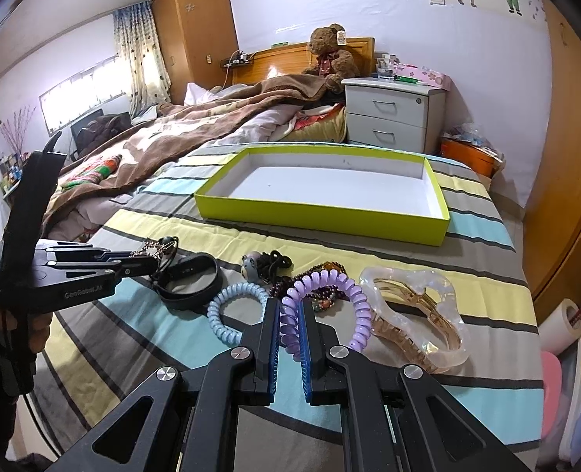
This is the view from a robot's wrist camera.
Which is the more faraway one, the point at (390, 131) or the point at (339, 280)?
the point at (390, 131)
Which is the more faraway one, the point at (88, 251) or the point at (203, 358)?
the point at (88, 251)
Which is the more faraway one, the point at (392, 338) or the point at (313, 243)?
the point at (313, 243)
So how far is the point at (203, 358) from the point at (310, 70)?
138.8 cm
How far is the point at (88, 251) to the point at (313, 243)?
22.5 cm
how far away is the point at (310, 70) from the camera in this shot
109.2 cm
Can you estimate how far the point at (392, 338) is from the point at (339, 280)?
5.9 cm
